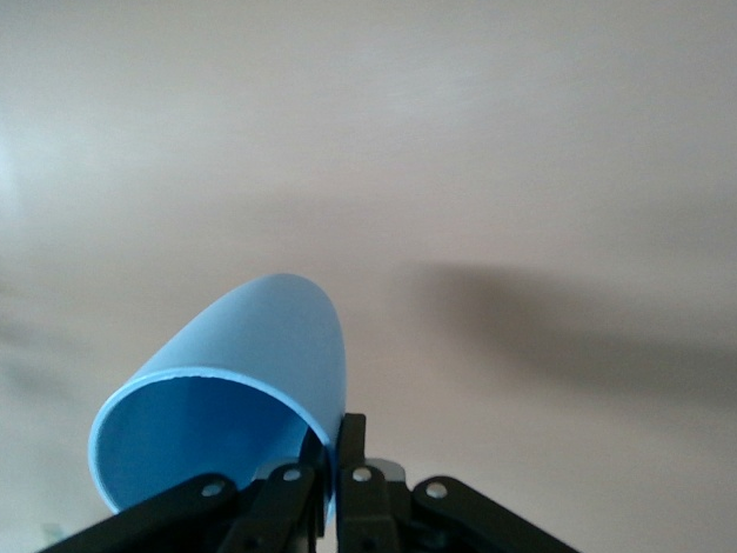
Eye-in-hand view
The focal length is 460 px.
**Question:** I'd like the distance from the camera to the spot at (562,125). Give it in cm.
**Answer:** 26.0

**Question:** Check whether the spot at (328,479) lies at a greater depth than the spot at (66,154).
**Answer:** no

**Question:** Camera distance of the spot at (248,250) (cm)?
**Answer:** 41.0

